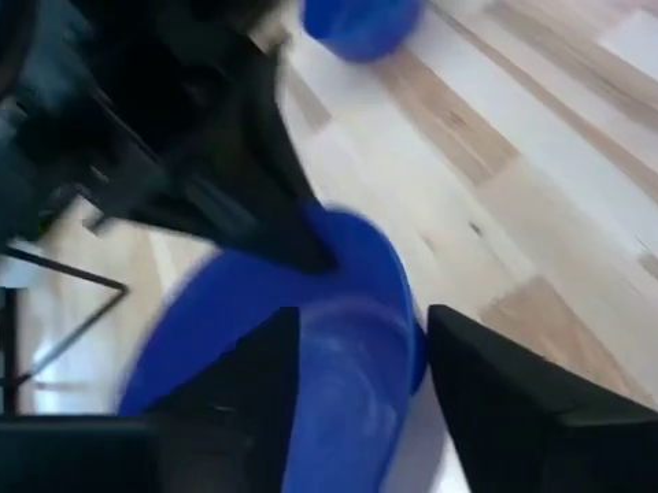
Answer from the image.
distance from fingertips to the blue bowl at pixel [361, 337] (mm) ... 54
